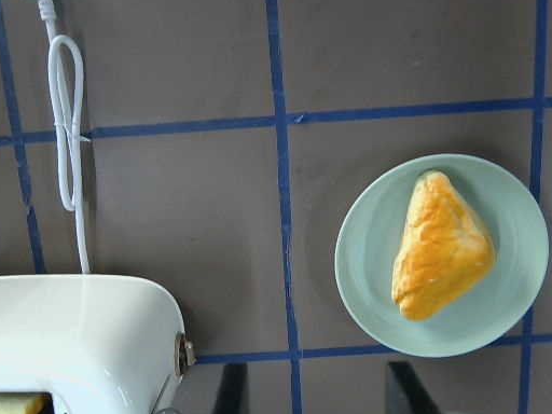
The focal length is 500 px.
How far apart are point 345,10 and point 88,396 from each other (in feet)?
1.211

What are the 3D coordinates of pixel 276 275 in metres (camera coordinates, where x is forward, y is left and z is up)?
(0.491, -0.001, -0.068)

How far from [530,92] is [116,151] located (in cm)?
38.4

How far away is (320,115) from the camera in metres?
0.457

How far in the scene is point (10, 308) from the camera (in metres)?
0.414

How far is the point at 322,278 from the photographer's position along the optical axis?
0.491 m

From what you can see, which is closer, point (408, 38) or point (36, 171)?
point (408, 38)

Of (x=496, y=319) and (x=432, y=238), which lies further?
(x=496, y=319)

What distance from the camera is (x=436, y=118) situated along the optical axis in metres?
0.456

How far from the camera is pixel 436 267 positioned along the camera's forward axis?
438 mm

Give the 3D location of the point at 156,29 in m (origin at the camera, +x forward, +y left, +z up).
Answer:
(0.443, 0.105, 0.157)

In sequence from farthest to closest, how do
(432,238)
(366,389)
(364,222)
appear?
1. (366,389)
2. (364,222)
3. (432,238)

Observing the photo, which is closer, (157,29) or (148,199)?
(157,29)

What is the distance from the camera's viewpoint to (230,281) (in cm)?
49.4

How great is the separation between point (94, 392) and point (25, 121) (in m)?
0.263

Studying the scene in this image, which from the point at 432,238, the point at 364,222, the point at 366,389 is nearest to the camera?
the point at 432,238

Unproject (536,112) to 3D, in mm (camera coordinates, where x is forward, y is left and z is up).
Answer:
(454, -239, 87)

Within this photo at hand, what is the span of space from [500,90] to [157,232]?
13.62 inches

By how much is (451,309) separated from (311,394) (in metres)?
0.168

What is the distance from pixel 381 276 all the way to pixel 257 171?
0.158 meters

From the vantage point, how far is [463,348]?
486 mm

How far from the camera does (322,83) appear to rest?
45.1cm

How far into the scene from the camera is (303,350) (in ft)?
1.668
